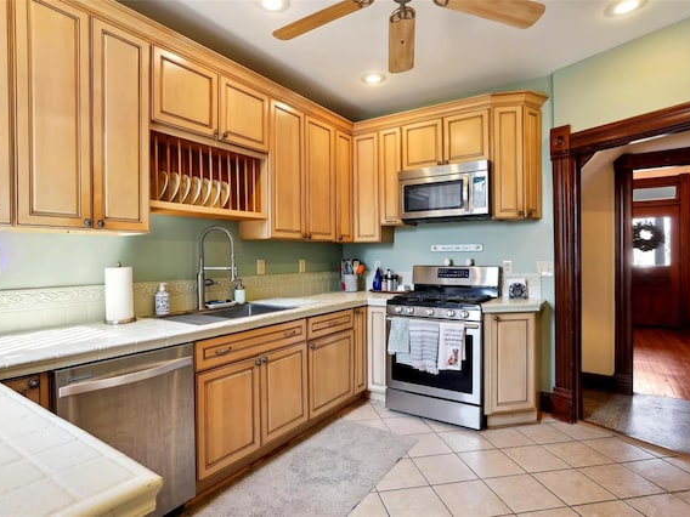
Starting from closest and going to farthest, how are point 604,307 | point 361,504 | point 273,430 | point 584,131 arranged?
point 361,504, point 273,430, point 584,131, point 604,307

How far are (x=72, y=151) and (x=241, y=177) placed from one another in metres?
1.22

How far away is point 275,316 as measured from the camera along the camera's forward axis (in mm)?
2307

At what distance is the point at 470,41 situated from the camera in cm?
259

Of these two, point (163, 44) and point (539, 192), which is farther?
point (539, 192)

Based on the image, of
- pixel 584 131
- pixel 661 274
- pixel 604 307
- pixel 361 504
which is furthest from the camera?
pixel 661 274

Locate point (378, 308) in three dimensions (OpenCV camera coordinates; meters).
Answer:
(0.27, 0.41, 3.19)

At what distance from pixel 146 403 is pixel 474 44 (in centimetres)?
287

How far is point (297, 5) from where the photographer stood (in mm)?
2144

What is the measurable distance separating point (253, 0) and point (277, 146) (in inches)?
36.6

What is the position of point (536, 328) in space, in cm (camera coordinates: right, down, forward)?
(140, 51, 290)

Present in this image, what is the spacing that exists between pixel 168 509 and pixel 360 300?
1873mm

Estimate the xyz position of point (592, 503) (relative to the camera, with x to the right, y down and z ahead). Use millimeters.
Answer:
(1212, 1203, 1947)

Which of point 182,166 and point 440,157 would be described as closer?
point 182,166

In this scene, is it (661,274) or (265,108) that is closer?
(265,108)

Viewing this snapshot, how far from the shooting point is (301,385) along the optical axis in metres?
2.55

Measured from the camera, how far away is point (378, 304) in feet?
10.4

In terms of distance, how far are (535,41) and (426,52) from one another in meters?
0.70

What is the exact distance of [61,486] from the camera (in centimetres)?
55

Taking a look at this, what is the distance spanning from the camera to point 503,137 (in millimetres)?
3032

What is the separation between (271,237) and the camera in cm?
280

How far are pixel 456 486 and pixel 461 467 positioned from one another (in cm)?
20

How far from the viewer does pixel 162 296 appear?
89.1 inches
